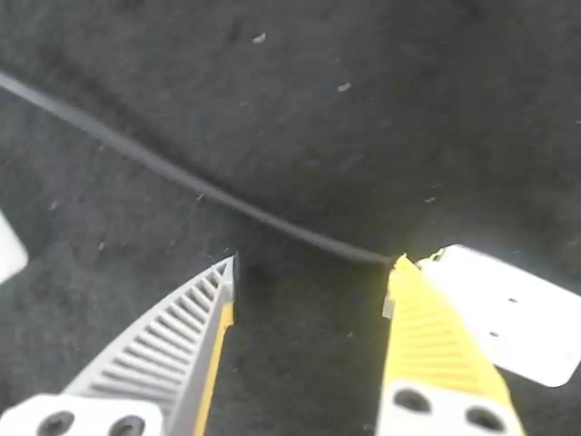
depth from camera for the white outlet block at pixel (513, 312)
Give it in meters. 0.140 meters.
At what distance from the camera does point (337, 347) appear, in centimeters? 14.3 centimeters.
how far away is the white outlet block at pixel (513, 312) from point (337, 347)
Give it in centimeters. 6.1 centimeters.
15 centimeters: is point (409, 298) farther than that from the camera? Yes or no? No.
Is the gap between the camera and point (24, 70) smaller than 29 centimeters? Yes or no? Yes.
